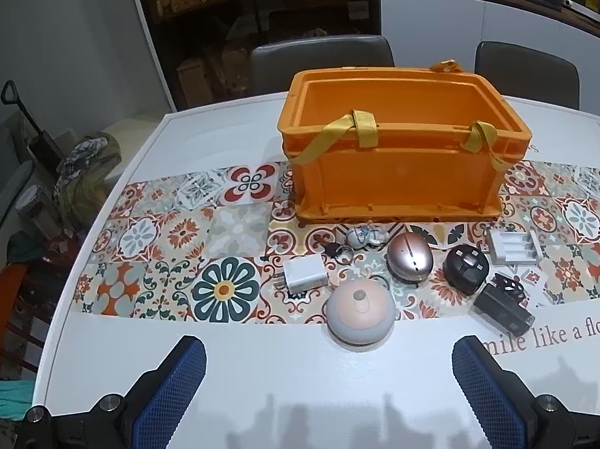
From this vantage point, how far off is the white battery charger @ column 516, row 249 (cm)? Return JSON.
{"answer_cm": 35.9}
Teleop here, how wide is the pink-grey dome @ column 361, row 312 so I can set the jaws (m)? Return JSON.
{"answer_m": 0.073}
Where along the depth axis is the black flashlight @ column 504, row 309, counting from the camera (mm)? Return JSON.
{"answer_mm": 292}
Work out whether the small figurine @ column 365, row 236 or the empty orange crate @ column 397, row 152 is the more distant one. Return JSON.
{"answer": "small figurine"}
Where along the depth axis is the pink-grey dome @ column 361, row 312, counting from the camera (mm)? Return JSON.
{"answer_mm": 302}
